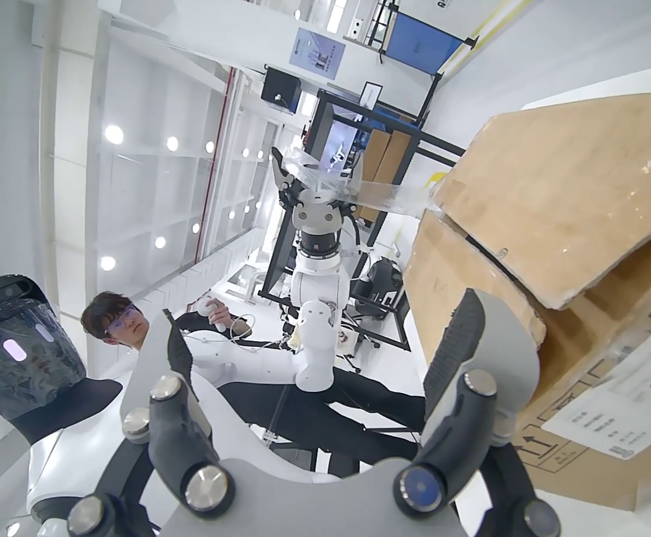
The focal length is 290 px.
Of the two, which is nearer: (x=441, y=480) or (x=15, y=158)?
(x=441, y=480)

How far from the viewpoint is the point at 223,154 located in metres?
4.84

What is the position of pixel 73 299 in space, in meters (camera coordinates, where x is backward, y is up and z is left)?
(-3.664, -0.411, 3.271)

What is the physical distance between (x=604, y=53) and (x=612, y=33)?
0.11m

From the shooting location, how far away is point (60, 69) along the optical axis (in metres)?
3.03

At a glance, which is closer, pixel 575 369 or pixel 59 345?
pixel 575 369

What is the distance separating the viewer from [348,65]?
11.387 ft

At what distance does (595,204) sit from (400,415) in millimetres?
1035

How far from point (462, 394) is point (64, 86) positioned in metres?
4.71

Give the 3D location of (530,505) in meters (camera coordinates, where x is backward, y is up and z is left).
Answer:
(-0.060, -0.054, -0.046)

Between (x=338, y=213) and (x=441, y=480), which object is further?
(x=338, y=213)

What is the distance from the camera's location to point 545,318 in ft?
0.55

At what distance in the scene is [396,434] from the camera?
3.401ft

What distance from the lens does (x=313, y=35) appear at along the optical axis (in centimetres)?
340.1

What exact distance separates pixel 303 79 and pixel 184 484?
177.15 inches

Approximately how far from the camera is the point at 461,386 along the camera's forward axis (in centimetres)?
7.4

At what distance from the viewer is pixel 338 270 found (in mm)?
480
